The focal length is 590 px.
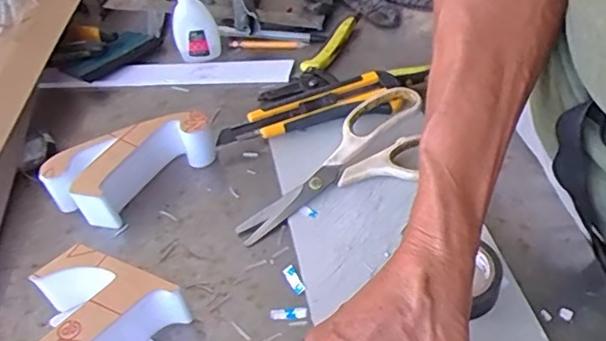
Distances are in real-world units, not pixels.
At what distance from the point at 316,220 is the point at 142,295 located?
5.62 inches

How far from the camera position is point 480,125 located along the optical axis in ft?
1.03

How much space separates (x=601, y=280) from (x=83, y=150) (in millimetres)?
403

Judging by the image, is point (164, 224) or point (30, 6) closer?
point (164, 224)

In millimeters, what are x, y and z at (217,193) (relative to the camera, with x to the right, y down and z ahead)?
(-71, 19, 490)

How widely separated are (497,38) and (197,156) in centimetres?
27.9

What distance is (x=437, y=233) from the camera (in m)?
0.30

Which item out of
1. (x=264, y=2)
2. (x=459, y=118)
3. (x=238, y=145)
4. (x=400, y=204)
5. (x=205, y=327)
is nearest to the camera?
(x=459, y=118)

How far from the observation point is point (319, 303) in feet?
1.31

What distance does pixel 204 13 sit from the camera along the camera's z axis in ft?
1.97

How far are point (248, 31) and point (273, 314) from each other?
0.33 meters

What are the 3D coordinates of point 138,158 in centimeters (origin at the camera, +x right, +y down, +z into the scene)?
(-13.5, -1.0, 48.1)

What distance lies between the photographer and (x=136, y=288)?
0.38m

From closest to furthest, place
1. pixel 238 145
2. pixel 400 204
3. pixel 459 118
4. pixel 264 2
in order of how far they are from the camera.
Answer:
1. pixel 459 118
2. pixel 400 204
3. pixel 238 145
4. pixel 264 2

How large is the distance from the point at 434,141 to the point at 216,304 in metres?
0.20

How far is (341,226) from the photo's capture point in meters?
0.44

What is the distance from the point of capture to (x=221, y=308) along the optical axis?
411mm

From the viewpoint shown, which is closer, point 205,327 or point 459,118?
point 459,118

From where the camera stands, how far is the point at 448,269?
0.29 m

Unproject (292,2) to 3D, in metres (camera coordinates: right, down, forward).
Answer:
(-0.012, -0.197, 0.688)

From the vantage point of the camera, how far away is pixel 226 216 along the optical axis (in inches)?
18.53

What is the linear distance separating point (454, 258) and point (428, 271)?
1.6 cm

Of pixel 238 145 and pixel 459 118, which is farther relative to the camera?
pixel 238 145
